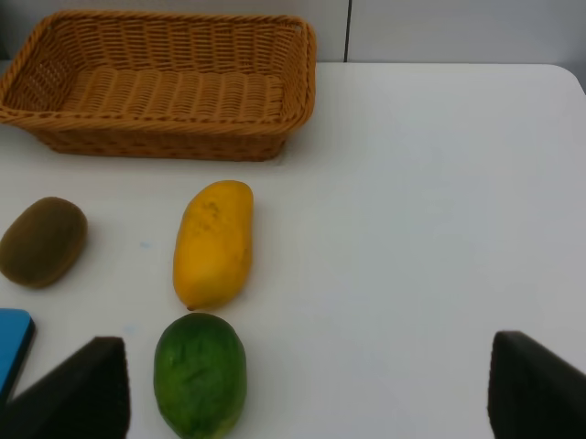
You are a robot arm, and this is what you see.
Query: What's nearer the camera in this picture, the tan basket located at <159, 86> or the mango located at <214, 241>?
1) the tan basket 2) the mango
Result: 2
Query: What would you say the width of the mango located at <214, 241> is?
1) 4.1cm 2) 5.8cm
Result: 2
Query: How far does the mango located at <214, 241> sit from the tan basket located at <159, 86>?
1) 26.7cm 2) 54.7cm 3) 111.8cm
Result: 1
